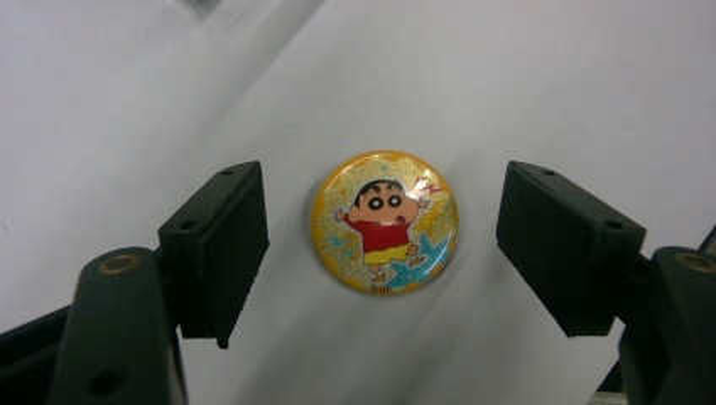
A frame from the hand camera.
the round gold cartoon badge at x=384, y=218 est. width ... 4.3 centimeters
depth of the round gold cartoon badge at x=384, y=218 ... 10.9 centimeters
